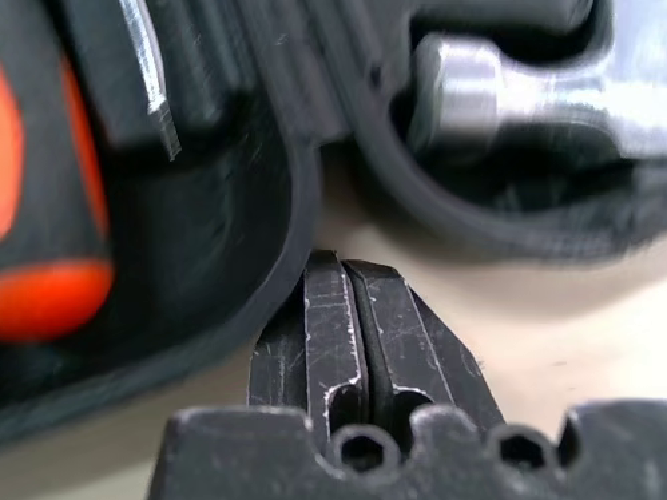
Find out if the point at (468, 393) is farther than 9.9 cm from the camera
(yes/no)
no
Find out if the point at (603, 246) is farther than 4.4 cm from the camera
(yes/no)
yes
Find out if the point at (56, 28) is farther than 16 cm from the camera
(yes/no)
no
Find out if the point at (576, 233) is farther than 25 cm from the camera
(yes/no)
no
Find out if the point at (15, 175) is farther than 4 cm from the camera
(yes/no)
yes
Find out if the point at (27, 36) is farther than 20 cm from the camera
(yes/no)
no
Estimate, in the real 3D scene, the distance from the point at (27, 36) to the point at (603, 246).
approximately 11.3 cm
From where this photo was taken, how far away is the point at (95, 12)?
approximately 9.4 cm
